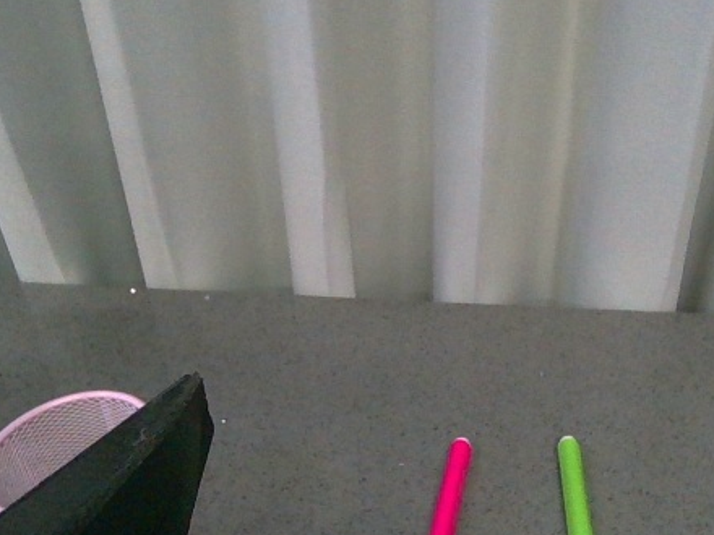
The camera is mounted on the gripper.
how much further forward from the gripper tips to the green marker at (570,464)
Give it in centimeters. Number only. 23.7
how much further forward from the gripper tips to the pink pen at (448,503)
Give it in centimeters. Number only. 20.4
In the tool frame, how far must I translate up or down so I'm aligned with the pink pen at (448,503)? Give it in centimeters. 28.0 down
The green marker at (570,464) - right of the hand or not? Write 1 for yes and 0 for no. 1
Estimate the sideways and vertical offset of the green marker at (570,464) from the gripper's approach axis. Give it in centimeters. 10.1 to the right and 28.1 down
